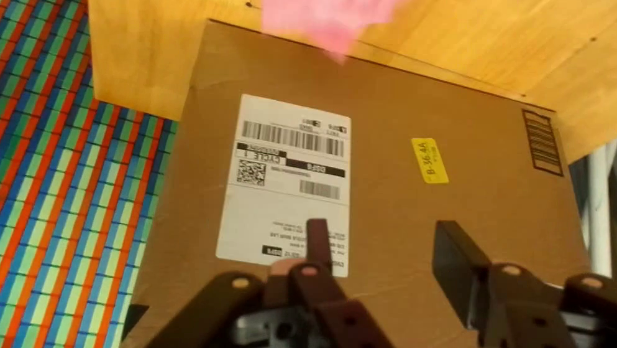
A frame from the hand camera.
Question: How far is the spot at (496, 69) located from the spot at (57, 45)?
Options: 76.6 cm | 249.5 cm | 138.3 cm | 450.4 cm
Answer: 76.6 cm

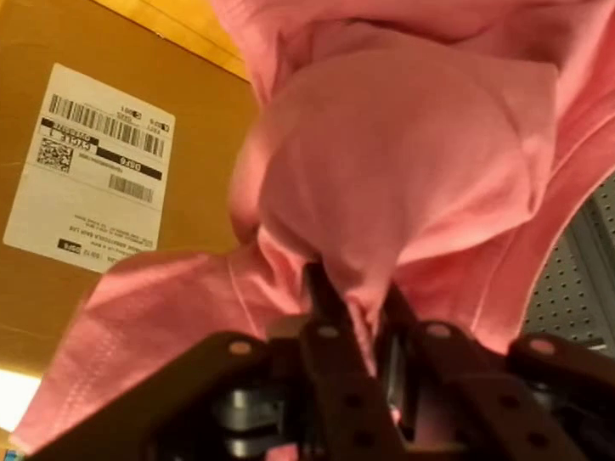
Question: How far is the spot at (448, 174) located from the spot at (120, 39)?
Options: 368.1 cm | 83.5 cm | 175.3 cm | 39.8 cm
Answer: 39.8 cm

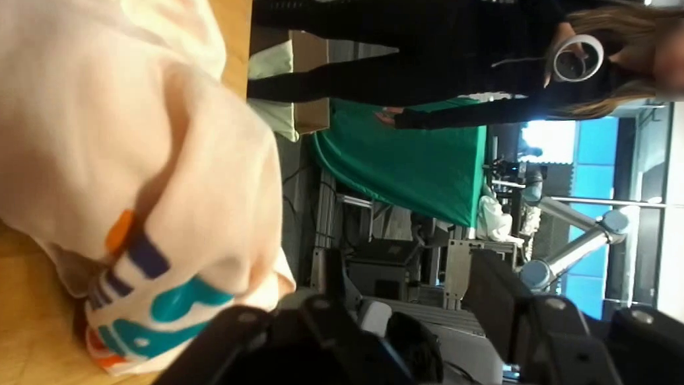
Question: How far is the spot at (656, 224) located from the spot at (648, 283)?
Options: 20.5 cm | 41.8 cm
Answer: 41.8 cm

